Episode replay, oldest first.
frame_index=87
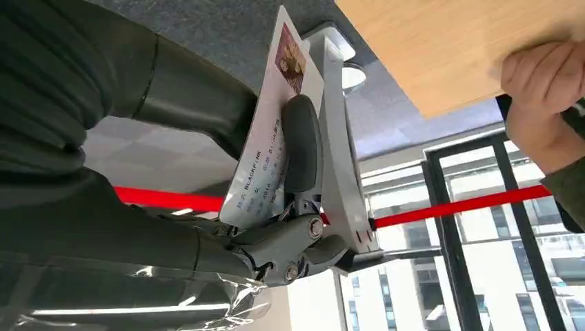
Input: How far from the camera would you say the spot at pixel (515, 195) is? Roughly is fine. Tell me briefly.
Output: That's 1.1 m.
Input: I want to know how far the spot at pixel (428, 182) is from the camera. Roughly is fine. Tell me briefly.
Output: The depth is 2.9 m.
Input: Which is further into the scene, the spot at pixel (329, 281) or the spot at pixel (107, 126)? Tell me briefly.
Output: The spot at pixel (329, 281), it's more distant.
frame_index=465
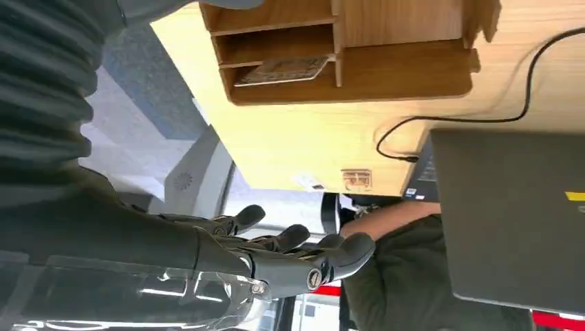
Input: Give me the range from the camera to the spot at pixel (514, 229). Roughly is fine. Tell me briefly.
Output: Around 0.3 m.
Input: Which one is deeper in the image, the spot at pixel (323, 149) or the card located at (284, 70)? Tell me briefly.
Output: I'd go with the spot at pixel (323, 149).
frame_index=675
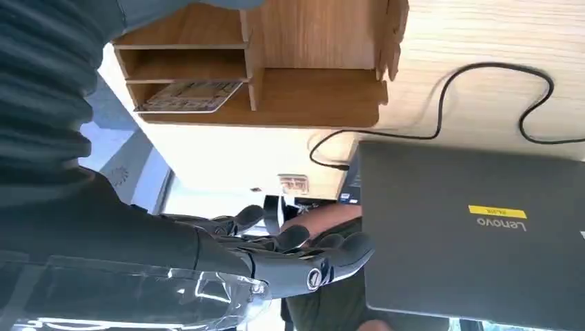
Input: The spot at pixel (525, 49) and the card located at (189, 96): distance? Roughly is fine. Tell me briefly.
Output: It's about 0.3 m.
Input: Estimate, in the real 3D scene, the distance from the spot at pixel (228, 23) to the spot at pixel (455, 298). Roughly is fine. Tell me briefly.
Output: My estimate is 0.3 m.
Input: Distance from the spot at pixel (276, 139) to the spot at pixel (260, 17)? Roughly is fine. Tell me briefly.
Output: Around 0.3 m.
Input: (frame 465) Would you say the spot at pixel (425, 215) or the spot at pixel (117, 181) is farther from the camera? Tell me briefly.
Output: It would be the spot at pixel (117, 181).
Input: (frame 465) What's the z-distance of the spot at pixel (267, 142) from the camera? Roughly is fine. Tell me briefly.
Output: About 0.6 m from the camera.
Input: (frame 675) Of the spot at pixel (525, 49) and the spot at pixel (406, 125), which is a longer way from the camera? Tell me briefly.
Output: The spot at pixel (406, 125) is more distant.
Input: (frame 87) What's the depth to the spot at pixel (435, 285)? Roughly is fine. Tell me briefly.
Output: 2.9 m or so.
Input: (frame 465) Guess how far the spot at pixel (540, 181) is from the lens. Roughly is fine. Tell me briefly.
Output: Maybe 0.4 m.
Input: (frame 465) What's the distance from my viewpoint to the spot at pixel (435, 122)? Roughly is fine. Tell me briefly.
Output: Close to 0.4 m.
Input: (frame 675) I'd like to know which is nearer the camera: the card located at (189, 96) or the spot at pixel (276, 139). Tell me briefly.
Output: That's the card located at (189, 96).
